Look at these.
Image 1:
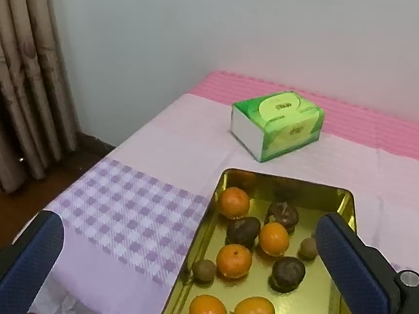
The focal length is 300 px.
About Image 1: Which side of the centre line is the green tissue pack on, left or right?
right
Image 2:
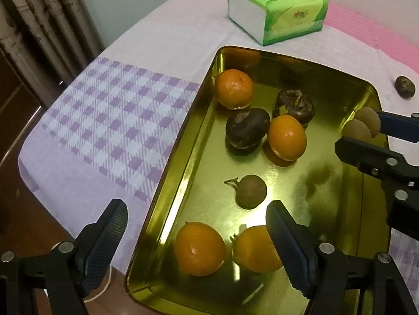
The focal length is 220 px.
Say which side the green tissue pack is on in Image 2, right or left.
right
